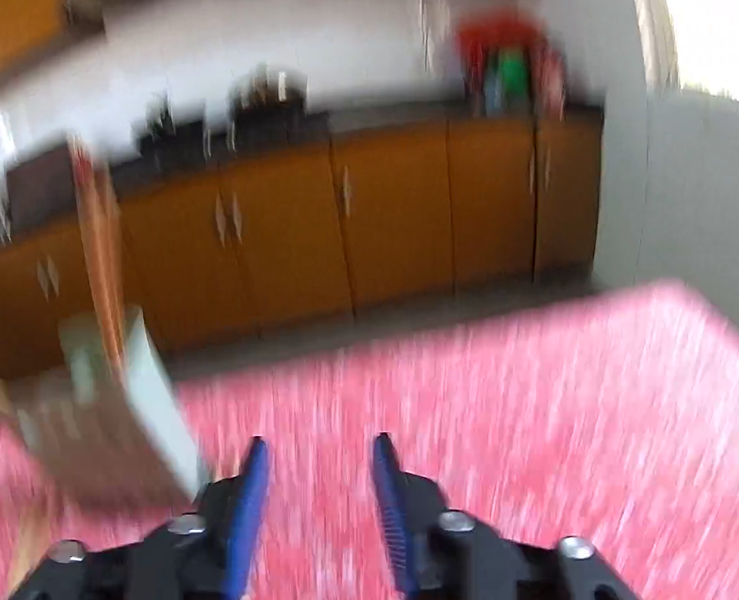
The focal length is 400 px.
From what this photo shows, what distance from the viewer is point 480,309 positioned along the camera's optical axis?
1611 millimetres

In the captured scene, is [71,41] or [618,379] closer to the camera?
[618,379]

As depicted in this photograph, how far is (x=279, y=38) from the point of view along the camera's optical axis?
1503 millimetres

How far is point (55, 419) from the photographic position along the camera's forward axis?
19.1cm

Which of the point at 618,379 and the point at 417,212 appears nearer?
the point at 618,379

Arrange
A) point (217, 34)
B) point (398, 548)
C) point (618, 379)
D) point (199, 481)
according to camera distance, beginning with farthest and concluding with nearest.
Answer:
point (217, 34) → point (618, 379) → point (199, 481) → point (398, 548)

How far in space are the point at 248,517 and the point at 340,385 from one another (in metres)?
0.30

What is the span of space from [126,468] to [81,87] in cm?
196.2

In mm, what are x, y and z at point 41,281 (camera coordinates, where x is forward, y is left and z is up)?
(1170, 1233, 110)

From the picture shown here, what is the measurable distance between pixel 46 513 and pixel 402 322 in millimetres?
1419

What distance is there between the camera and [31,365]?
1300 mm

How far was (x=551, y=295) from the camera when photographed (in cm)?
166.1

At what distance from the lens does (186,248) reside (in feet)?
4.22

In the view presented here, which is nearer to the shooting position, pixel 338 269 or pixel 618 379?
pixel 618 379

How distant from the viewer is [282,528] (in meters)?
0.25

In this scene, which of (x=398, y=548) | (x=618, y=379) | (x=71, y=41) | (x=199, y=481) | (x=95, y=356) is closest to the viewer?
(x=398, y=548)

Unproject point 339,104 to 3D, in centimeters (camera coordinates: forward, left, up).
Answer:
(170.0, 11.4, 90.0)

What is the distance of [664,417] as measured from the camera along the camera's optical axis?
0.29 meters

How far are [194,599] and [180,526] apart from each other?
0.02 meters

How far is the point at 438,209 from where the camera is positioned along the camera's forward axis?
56.30 inches

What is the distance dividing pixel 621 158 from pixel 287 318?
1517 millimetres

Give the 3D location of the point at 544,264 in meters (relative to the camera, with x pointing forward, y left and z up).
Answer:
(1.645, -0.765, 0.170)

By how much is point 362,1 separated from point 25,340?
2117 millimetres
